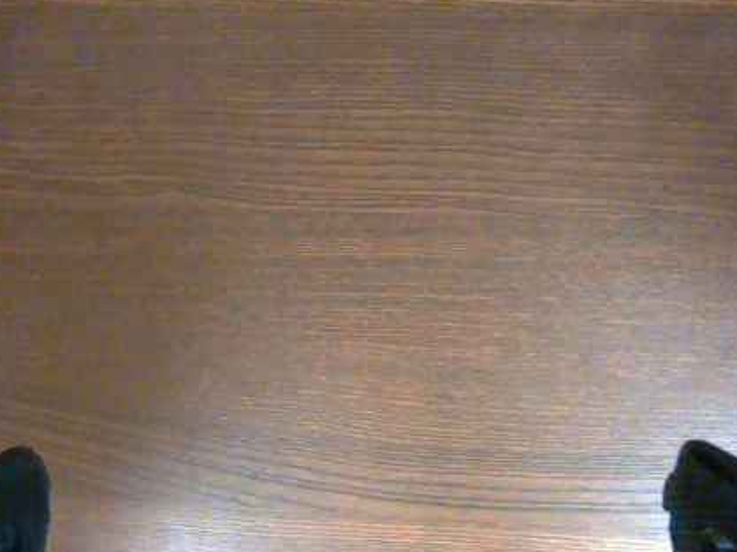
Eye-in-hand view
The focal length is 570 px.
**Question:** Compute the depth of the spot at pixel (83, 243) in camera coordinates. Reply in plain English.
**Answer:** Roughly 32.2 centimeters from the viewpoint.

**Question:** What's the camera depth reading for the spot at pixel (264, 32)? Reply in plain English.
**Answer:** Approximately 30.0 centimeters.

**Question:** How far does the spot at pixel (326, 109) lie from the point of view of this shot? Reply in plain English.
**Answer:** Looks like 30.1 centimeters.

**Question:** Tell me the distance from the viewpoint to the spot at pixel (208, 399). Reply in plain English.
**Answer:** Its depth is about 32.5 centimeters.

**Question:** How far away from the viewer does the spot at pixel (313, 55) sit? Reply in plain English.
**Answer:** Estimated at 29.8 centimeters.

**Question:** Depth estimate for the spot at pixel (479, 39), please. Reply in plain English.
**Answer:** Maybe 28.9 centimeters.

